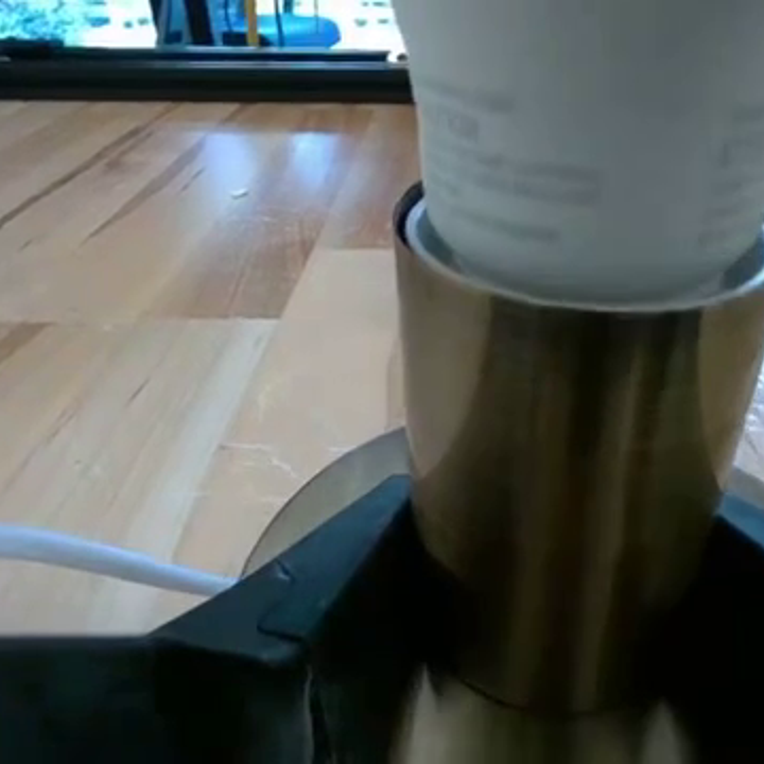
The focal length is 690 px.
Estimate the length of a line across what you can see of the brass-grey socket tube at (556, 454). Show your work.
Physical span ≈ 3.6 cm
Edges: (410, 443), (728, 467)
Span in pixels = √((728 − 410)² + (467 − 443)²) = 319 px
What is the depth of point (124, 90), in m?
0.460
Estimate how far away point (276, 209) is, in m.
0.292
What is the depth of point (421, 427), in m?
0.080
